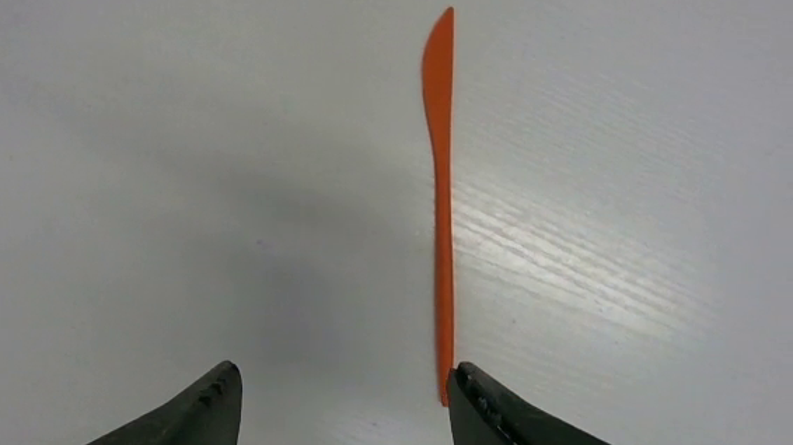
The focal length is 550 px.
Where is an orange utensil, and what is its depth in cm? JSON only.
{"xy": [439, 46], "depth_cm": 25.5}
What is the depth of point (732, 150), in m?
0.250
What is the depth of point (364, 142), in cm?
26.4
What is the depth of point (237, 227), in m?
0.275
